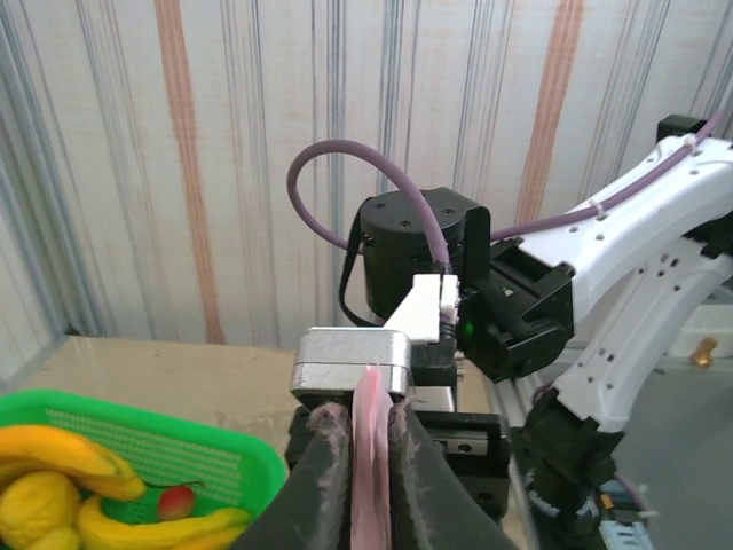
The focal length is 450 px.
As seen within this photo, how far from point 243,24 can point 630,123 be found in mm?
537

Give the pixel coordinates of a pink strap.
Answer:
(370,480)

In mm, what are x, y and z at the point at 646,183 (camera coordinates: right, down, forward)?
(210, -65, 327)

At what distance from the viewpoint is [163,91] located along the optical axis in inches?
24.84

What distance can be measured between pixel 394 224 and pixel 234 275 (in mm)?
590

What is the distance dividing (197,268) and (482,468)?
2.189 ft

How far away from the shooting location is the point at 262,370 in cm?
71.2

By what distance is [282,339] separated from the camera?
2.711ft

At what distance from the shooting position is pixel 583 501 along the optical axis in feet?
1.596

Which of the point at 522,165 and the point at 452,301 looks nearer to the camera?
the point at 452,301

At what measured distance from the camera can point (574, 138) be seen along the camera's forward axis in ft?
2.033

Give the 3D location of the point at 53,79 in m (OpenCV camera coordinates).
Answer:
(-0.439, -0.274, 0.629)

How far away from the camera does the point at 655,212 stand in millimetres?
314

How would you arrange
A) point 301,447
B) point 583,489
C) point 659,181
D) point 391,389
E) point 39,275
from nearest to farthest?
point 391,389
point 301,447
point 659,181
point 583,489
point 39,275

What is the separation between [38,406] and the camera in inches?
20.13

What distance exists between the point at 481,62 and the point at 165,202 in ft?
1.685

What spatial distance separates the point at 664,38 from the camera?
0.552 meters

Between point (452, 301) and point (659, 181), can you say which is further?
point (659, 181)
